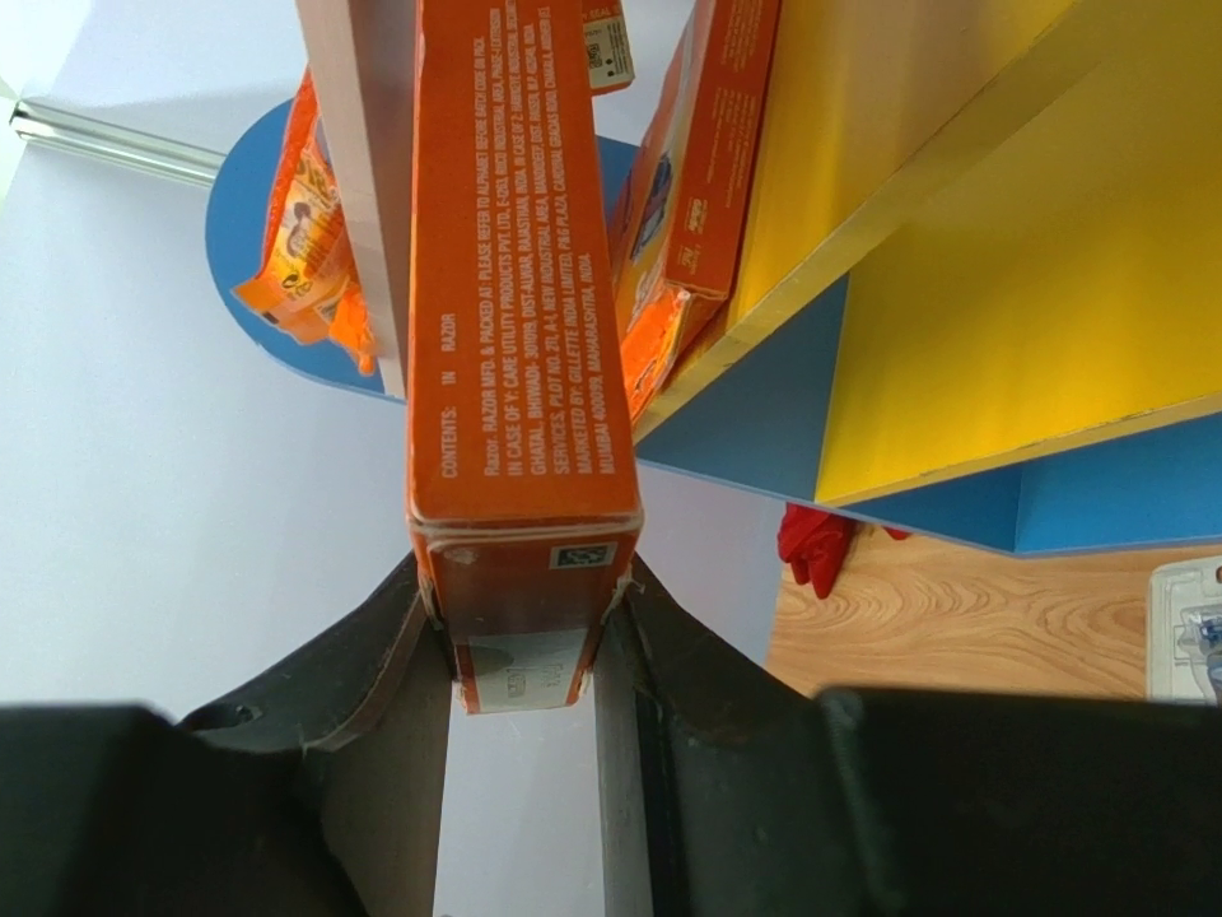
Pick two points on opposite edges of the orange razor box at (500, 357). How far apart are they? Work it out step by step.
True span ≈ 2.4 cm
Edge pixels: (407, 357), (619, 357)
Apparent span = 619 − 407 = 212 px
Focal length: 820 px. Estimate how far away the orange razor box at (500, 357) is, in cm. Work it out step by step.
Depth = focal length × true span / apparent span = 820 × 2.4 / 212 = 9.3 cm
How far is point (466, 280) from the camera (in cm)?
9.6
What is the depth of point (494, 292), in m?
0.095
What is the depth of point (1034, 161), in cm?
35.4
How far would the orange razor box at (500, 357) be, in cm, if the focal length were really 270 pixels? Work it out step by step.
Depth = focal length × true span / apparent span = 270 × 2.4 / 212 = 3.1 cm
